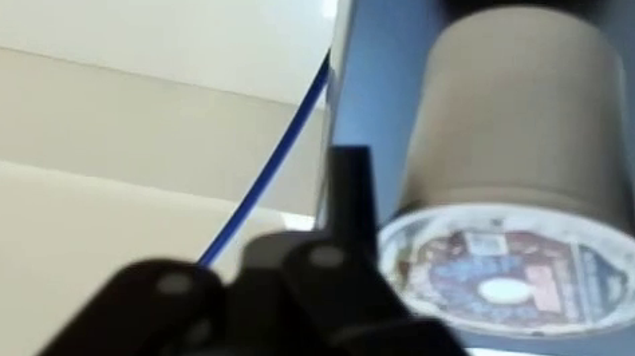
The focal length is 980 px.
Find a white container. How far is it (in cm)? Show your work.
Position in the image: (515, 257)
Endpoints: (471, 15), (534, 336)
Size in pixels = √((534 − 471)² + (336 − 15)²) = 327 px
Physical size ≈ 5.7 cm
Depth = focal length × physical size / size in pixels = 980 × 5.7 / 327 = 17.1 cm
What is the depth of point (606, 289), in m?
0.160
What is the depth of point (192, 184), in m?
0.784
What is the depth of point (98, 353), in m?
0.104
